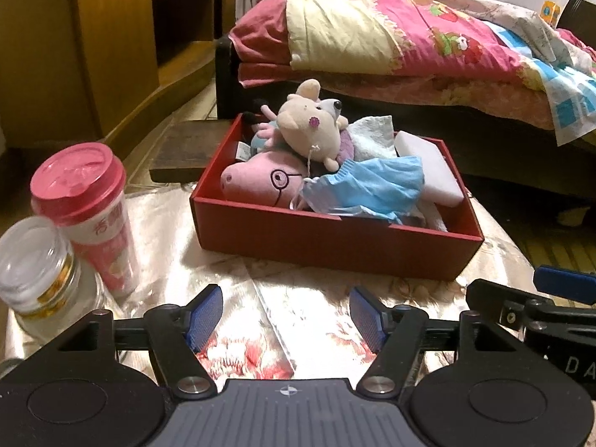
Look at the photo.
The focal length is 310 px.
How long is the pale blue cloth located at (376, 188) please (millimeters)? ~113 millimeters.
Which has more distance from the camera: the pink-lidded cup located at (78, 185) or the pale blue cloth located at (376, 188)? The pale blue cloth.
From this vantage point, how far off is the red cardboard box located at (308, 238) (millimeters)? ~291 millimeters.
